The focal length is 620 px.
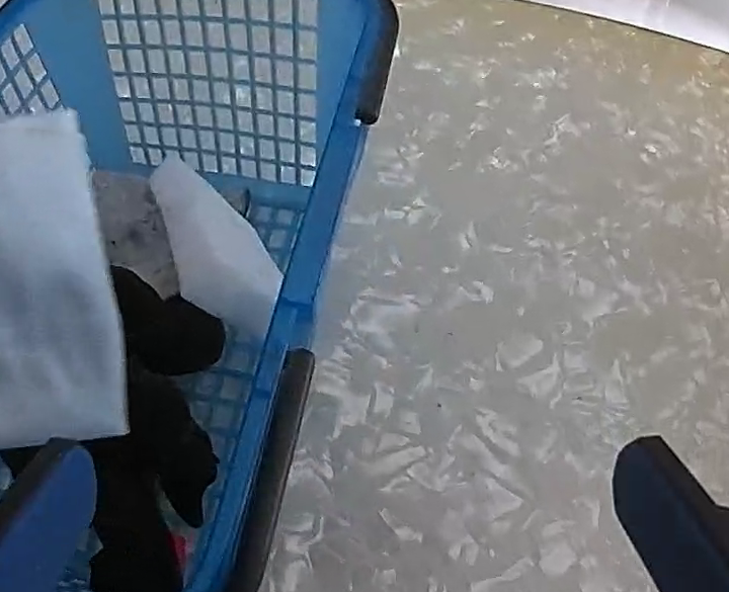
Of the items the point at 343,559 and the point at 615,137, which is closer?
the point at 343,559

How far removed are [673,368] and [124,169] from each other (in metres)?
0.314

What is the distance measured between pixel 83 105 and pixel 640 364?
1.024 ft

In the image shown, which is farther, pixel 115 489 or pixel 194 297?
pixel 194 297

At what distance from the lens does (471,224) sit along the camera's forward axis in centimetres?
33.1

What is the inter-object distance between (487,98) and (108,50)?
9.38 inches

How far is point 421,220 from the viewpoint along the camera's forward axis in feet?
1.086

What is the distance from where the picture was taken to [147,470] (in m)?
0.177

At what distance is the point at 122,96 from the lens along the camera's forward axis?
0.292 m

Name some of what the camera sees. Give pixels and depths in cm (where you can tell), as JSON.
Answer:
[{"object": "basket", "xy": [341, 57]}, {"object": "grey cloth", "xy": [130, 220], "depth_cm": 30.6}, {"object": "marble table", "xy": [552, 279], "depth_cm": 31.5}, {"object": "black garment", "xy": [152, 382], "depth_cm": 18.0}]

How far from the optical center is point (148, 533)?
0.158m

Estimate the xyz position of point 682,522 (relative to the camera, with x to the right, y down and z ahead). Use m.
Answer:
(0.048, 0.035, 0.081)

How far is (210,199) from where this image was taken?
254 mm

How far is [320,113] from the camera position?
28.4 cm

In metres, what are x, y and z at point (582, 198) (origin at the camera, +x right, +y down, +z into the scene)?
(0.128, -0.056, 0.345)

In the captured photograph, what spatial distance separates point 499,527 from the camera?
247 millimetres

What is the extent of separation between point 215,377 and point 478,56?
0.952 ft

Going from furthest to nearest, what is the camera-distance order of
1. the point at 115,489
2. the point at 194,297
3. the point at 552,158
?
the point at 552,158 → the point at 194,297 → the point at 115,489
